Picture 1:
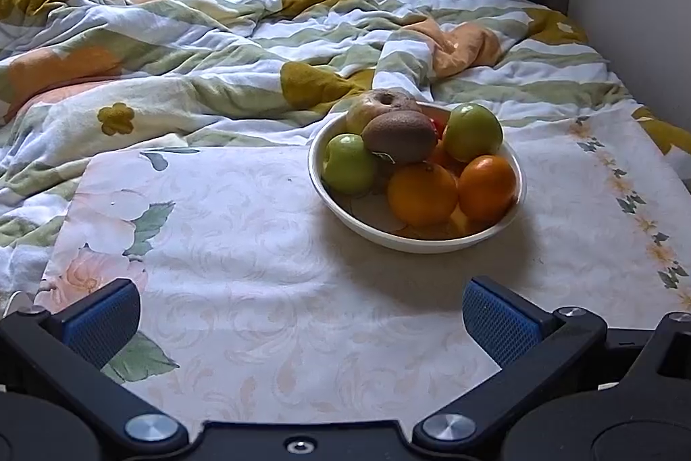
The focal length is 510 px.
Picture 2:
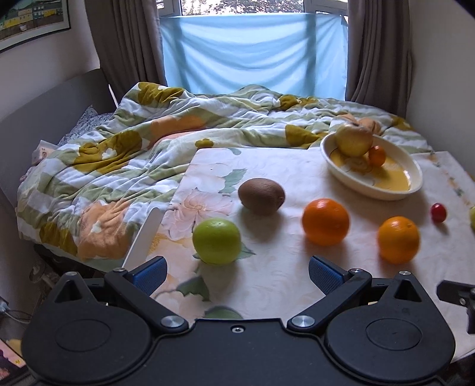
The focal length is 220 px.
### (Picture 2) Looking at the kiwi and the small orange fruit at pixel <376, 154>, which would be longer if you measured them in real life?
the kiwi

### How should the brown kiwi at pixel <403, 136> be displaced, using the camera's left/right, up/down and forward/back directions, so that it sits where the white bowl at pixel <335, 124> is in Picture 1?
left: 4.8 centimeters, up: 1.7 centimeters, forward: 8.8 centimeters

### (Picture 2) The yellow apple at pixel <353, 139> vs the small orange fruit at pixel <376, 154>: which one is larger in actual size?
the yellow apple

